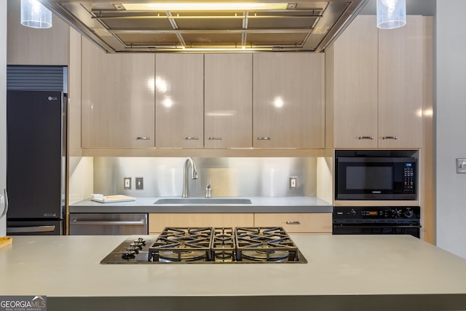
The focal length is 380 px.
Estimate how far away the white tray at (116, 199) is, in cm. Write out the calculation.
Opposite edges: (90, 197), (135, 200)
Actual span ≈ 37.6 cm
Span in pixels = √((135 − 90)² + (200 − 197)²) = 45 px
Distance from the camera = focal length × actual span ÷ span in pixels = 380 × 37.6 ÷ 45 = 317.5 cm
